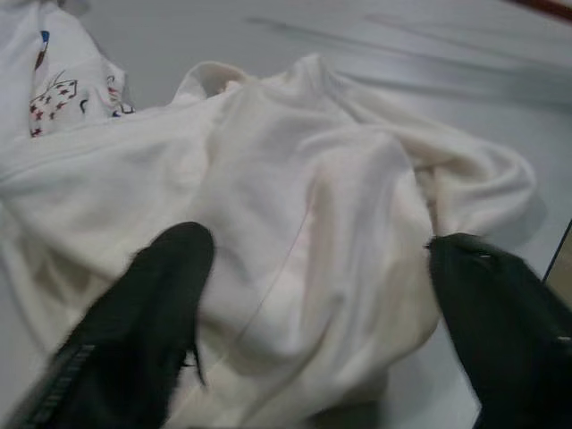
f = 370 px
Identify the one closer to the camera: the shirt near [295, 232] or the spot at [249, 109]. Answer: shirt near [295, 232]
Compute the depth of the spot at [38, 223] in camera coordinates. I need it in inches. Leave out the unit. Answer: 4.4
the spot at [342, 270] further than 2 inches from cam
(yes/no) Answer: yes
